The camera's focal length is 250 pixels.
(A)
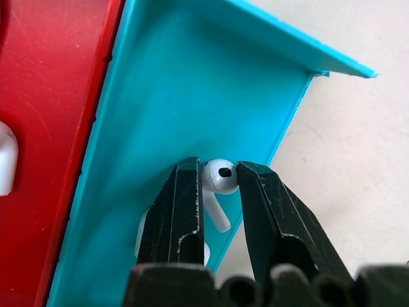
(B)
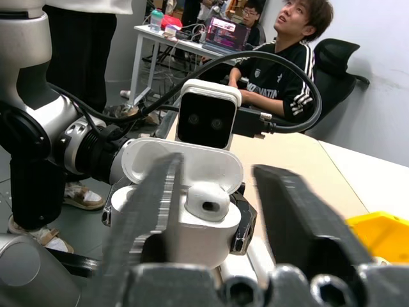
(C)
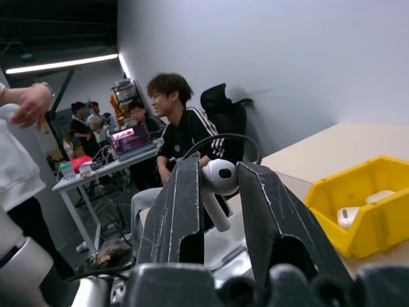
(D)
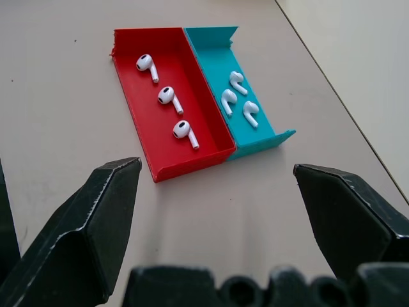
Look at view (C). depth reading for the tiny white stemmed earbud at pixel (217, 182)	10 cm.
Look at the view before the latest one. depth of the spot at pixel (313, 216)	7 cm.
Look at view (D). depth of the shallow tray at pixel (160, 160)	23 cm.
